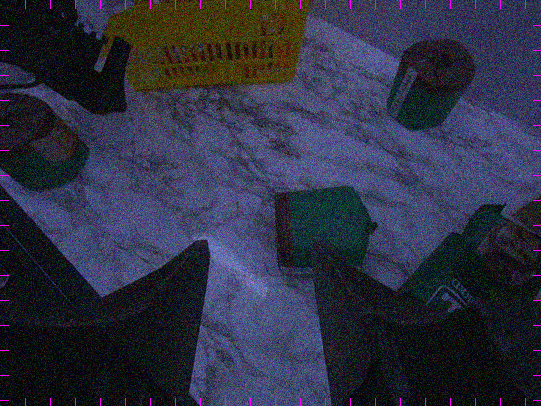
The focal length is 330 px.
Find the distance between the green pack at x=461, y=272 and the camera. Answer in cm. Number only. 43.7
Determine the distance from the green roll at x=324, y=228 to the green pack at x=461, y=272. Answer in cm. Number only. 19.6
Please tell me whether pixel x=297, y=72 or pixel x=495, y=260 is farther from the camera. pixel x=297, y=72
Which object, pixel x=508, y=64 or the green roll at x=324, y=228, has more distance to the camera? pixel x=508, y=64
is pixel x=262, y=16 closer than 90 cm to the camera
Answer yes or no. yes
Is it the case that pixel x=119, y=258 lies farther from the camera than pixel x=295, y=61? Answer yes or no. no
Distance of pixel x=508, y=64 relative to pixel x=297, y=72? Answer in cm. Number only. 37.3
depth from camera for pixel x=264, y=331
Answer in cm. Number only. 46.2
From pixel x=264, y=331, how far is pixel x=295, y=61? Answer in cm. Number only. 46.8
